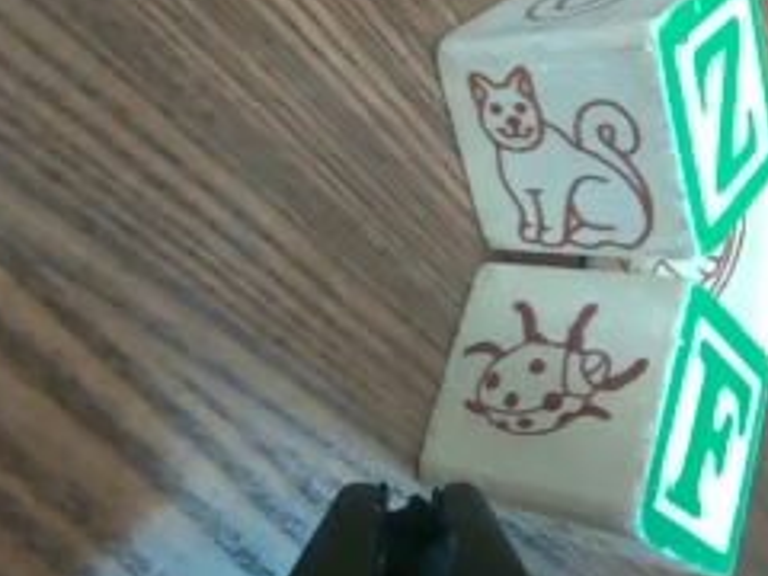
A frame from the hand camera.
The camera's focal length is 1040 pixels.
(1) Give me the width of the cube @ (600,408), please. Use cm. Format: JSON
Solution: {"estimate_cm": 4}
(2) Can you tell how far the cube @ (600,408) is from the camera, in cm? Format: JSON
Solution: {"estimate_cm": 11}
